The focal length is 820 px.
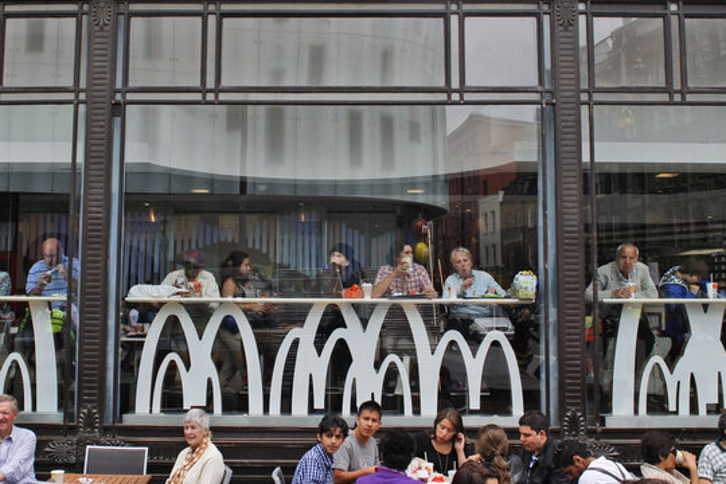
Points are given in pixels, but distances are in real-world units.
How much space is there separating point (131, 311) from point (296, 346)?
1548 millimetres

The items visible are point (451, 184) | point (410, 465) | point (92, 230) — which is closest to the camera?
point (410, 465)

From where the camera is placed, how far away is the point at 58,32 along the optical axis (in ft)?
24.4

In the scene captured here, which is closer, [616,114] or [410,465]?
[410,465]

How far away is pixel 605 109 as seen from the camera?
25.6ft

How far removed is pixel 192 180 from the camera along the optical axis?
882 cm

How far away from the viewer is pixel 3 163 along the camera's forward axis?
795 cm

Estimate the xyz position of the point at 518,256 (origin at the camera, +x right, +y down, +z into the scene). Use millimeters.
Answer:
(1463, 131, 7863)

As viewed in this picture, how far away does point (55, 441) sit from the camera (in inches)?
280

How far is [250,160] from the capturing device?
28.6 ft

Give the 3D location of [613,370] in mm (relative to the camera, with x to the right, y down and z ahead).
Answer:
(2244, 1150, 7546)

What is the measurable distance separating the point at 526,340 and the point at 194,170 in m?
3.89

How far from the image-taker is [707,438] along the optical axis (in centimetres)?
743

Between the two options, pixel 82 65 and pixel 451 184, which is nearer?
pixel 82 65

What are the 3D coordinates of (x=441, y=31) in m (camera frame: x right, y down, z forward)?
(0.72, -1.94, 7.58)

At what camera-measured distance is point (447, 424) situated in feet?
20.7

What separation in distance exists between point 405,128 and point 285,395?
9.94ft

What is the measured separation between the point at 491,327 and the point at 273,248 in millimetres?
2496

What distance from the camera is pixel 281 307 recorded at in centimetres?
771

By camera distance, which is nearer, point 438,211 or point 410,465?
point 410,465

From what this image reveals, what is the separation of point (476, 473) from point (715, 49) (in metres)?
5.45

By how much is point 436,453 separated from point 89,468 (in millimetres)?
2835

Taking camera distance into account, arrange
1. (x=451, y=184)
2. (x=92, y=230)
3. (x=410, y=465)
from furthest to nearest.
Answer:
(x=451, y=184)
(x=92, y=230)
(x=410, y=465)
